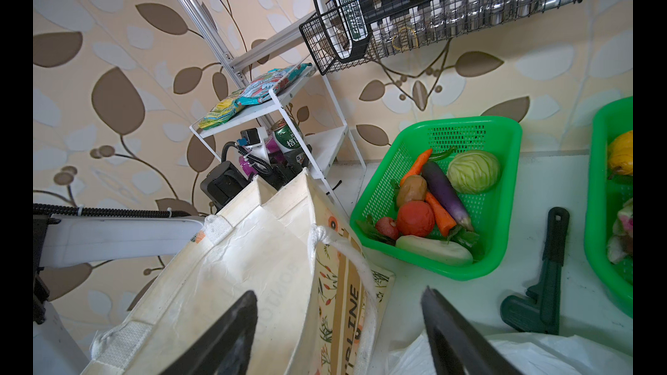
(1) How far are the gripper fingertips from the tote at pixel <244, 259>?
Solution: 29.3 centimetres.
